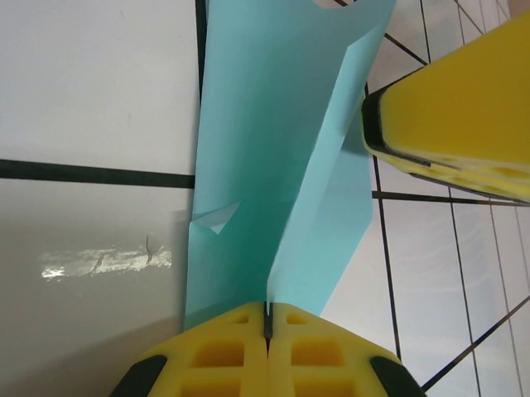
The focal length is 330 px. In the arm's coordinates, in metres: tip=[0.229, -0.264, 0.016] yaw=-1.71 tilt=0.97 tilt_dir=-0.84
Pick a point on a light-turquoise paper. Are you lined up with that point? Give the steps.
Light-turquoise paper: at (282, 202)
Going straight down, the gripper lands at: (246, 316)
Gap right in the picture ≈ 0.012 m
Gap up in the picture ≈ 0.037 m
Picture right, in the arm's axes = (cos(yaw), sin(yaw)) = (cos(-1.71), sin(-1.71)) = (-0.139, -0.990)
Picture up, in the arm's axes = (-sin(yaw), cos(yaw)) = (0.990, -0.139)
Move = gap right * picture right + gap up * picture up = 0.012 * (-0.139, -0.990) + 0.037 * (0.990, -0.139) = (0.035, -0.017) m
Target = tip + move = (0.229, -0.264) + (0.035, -0.017) = (0.264, -0.281) m
Distance to move = sqrt(0.035^2 + (-0.017)^2) = 0.039 m
Lined up (within 0.02 m)? 0.039 >= 0.02, so no
